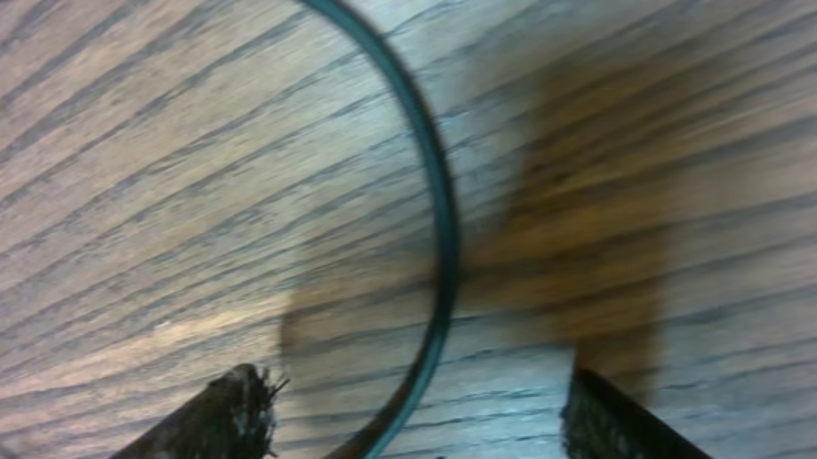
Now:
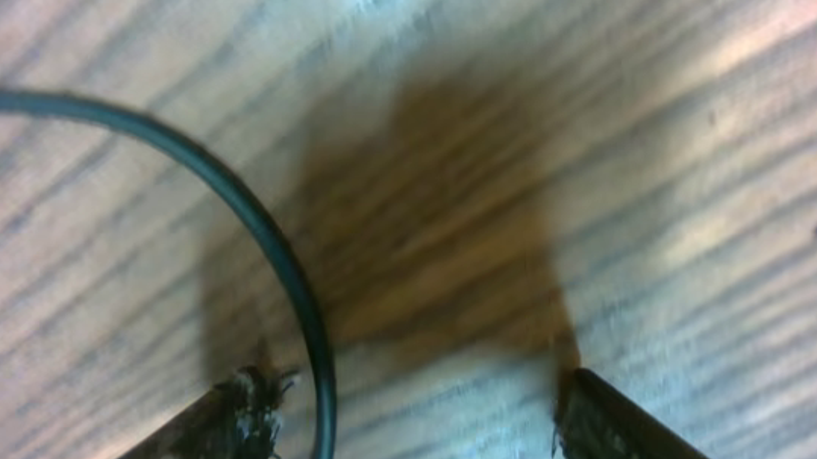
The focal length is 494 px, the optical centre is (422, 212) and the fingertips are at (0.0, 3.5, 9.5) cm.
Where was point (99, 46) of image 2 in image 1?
out of view
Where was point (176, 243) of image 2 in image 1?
[333, 131]
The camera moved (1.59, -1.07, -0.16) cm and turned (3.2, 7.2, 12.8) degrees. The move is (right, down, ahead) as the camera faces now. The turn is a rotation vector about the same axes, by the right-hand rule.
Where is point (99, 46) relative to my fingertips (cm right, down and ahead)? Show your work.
In image 1: out of view, so can't triangulate
Depth by eye ≈ 8.4 cm
Right of the camera ≈ -5.6 cm
Down from the camera ≈ -2.9 cm
Offset = (right, down, depth) − fingertips = (-5.6, -2.9, 8.4) − (0.0, 3.5, 9.5) = (-5.6, -6.4, -1.1) cm
Is that point where the fingertips would close? no
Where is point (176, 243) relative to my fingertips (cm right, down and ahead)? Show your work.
In image 1: (333, 131)
Lens distortion: small
Without the rotation = (333, 131) rotated by (-3.2, -7.2, -12.8) degrees = (255, 186)
Parallax in x = 255 − 176 = 79 px
Pixels from centre = 255 − 422 = -167 px
Depth = (focal length × move right − pixels from centre × move ahead) ÷ parallax = (494 × 1.59 − (-167) × (-0.16)) ÷ 79 = (785.46 − 26.72) ÷ 79 = 758.74 ÷ 79 = 9.6 cm
Right of the camera = (x − centre x) × depth ÷ focal length = (176 − 422) × 9.6 ÷ 494 = -4.8 cm
Down from the camera = (y − centre y) × depth ÷ focal length = (243 − 212) × 9.6 ÷ 494 = 0.6 cm
Offset = (right, down, depth) − fingertips = (-4.8, 0.6, 9.6) − (0.0, 3.5, 9.5) = (-4.8, -2.9, 0.1) cm
Is that point where the fingertips would close? no
